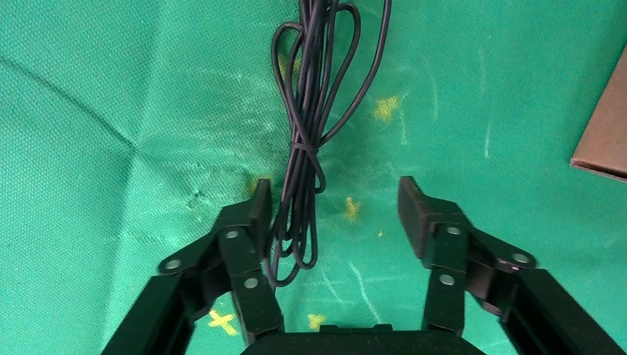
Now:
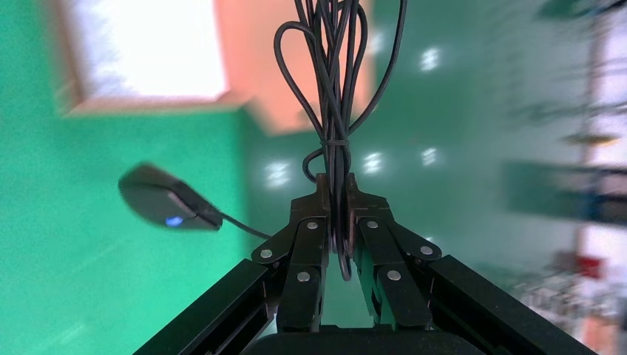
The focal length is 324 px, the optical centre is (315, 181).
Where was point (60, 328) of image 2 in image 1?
out of view
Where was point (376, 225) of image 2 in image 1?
on the gripper
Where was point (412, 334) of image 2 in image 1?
on the gripper
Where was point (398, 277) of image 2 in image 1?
on the gripper
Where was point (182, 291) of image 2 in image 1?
out of view
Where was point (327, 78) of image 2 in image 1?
moved
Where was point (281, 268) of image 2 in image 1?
on the gripper
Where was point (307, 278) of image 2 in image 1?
on the gripper
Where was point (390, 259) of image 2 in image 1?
on the gripper
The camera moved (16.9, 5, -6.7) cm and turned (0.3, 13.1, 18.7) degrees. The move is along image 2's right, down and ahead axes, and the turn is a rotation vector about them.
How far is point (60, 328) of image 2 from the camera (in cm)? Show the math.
Match in image 1: out of view, so can't triangulate
Estimated depth ≈ 25.6 cm
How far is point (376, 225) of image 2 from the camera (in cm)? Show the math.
Match in image 1: it moves with the camera, so can't triangulate
Estimated depth ≈ 11.5 cm
